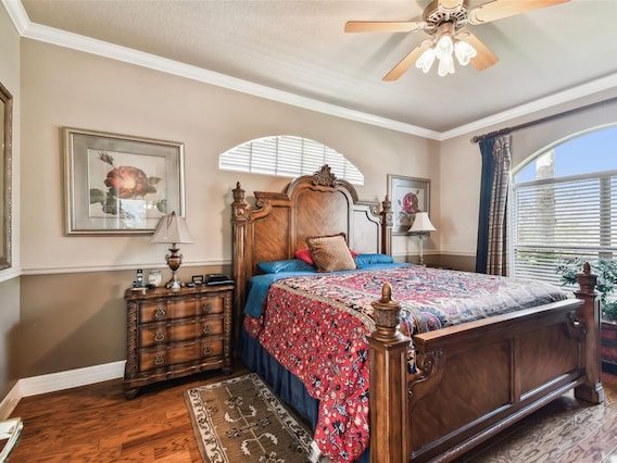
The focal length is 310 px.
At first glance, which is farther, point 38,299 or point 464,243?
point 464,243

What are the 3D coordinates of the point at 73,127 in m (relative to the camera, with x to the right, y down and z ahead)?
(-1.90, -0.84, 2.61)

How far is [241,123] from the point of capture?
3296 mm

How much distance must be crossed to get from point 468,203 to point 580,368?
267 cm

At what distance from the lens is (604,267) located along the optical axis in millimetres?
2856

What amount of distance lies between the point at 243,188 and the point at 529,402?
9.42 feet

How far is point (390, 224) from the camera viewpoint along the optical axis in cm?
413

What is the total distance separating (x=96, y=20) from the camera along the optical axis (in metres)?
2.39

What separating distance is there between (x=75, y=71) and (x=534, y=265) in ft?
16.9

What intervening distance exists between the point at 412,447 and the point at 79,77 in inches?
137

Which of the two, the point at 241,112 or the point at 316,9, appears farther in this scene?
the point at 241,112

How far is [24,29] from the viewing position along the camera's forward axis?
2.44m

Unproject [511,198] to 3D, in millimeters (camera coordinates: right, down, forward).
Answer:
(2605, -425, 3897)

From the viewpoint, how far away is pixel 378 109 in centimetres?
391

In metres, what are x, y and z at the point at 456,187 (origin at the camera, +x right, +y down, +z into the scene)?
(2.22, -0.66, 4.57)

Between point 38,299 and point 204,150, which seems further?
point 204,150

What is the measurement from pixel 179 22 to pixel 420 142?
350 cm

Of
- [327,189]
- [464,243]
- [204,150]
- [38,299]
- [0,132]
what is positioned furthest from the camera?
[464,243]

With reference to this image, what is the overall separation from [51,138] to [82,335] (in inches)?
62.8

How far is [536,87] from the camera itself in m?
3.26

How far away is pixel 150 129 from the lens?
9.44ft

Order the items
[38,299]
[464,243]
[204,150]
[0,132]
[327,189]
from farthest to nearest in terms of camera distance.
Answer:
[464,243] → [327,189] → [204,150] → [38,299] → [0,132]

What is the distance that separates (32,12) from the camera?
2.32m
